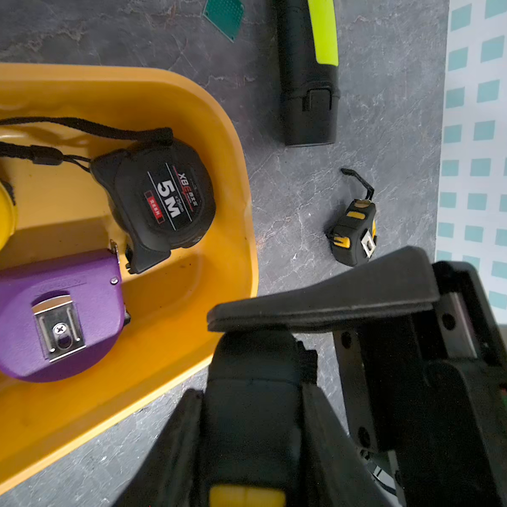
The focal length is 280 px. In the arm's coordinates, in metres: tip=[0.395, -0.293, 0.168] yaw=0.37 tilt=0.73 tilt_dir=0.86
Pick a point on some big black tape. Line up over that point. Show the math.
Big black tape: at (160, 198)
Spot straight below the gripper: (124, 296)
Gap right in the image ≈ 0.014 m
Gap up in the image ≈ 0.066 m
Image right, in the arm's axes = (cos(yaw), sin(yaw)) = (cos(0.37), sin(0.37)) = (0.932, 0.362)
Image up, in the arm's axes = (-sin(yaw), cos(yaw)) = (-0.362, 0.932)
Move = gap right · image right + gap up · image up = 0.014 · (0.932, 0.362) + 0.066 · (-0.362, 0.932) = (-0.011, 0.067) m
Target = tip + move = (0.395, -0.293) + (-0.011, 0.067) = (0.384, -0.226) m
Distance to move = √((-0.011)² + 0.067²) = 0.068 m
Lined up before the move (within 0.02 m)? 0.068 ≥ 0.02, so no
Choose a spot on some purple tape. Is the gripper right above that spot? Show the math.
Purple tape: at (50, 315)
Spot straight below the gripper: (124, 296)
Gap right in the image ≈ -0.047 m
Gap up in the image ≈ 0.006 m, ignoring height (the point only appears below the landing spot because of the viewpoint)
Image right, in the arm's axes = (cos(yaw), sin(yaw)) = (cos(0.37), sin(0.37)) = (0.932, 0.362)
Image up, in the arm's axes = (-sin(yaw), cos(yaw)) = (-0.362, 0.932)
Move = gap right · image right + gap up · image up = -0.047 · (0.932, 0.362) + 0.006 · (-0.362, 0.932) = (-0.046, -0.011) m
Target = tip + move = (0.395, -0.293) + (-0.046, -0.011) = (0.349, -0.304) m
Distance to move = √((-0.046)² + (-0.011)²) = 0.047 m
Lined up (within 0.02 m)? 0.047 ≥ 0.02, so no
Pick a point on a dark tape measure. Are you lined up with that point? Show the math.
Dark tape measure: at (249, 422)
Spot straight below the gripper: (124, 296)
Gap right in the image ≈ -0.013 m, ignoring height (the point only appears right of the landing spot because of the viewpoint)
Gap up in the image ≈ 0.011 m, ignoring height (the point only appears below the landing spot because of the viewpoint)
Image right, in the arm's axes = (cos(yaw), sin(yaw)) = (cos(0.37), sin(0.37)) = (0.932, 0.362)
Image up, in the arm's axes = (-sin(yaw), cos(yaw)) = (-0.362, 0.932)
Move = gap right · image right + gap up · image up = -0.013 · (0.932, 0.362) + 0.011 · (-0.362, 0.932) = (-0.016, 0.006) m
Target = tip + move = (0.395, -0.293) + (-0.016, 0.006) = (0.379, -0.287) m
Distance to move = √((-0.016)² + 0.006²) = 0.017 m
Lined up (within 0.02 m)? 0.017 < 0.02, so yes
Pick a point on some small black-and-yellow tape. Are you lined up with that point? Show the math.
Small black-and-yellow tape: at (351, 233)
Spot straight below the gripper: (124, 296)
Gap right in the image ≈ 0.240 m
Gap up in the image ≈ 0.029 m
Image right, in the arm's axes = (cos(yaw), sin(yaw)) = (cos(0.37), sin(0.37)) = (0.932, 0.362)
Image up, in the arm's axes = (-sin(yaw), cos(yaw)) = (-0.362, 0.932)
Move = gap right · image right + gap up · image up = 0.240 · (0.932, 0.362) + 0.029 · (-0.362, 0.932) = (0.213, 0.114) m
Target = tip + move = (0.395, -0.293) + (0.213, 0.114) = (0.608, -0.179) m
Distance to move = √(0.213² + 0.114²) = 0.242 m
Lined up (within 0.02 m)? 0.242 ≥ 0.02, so no
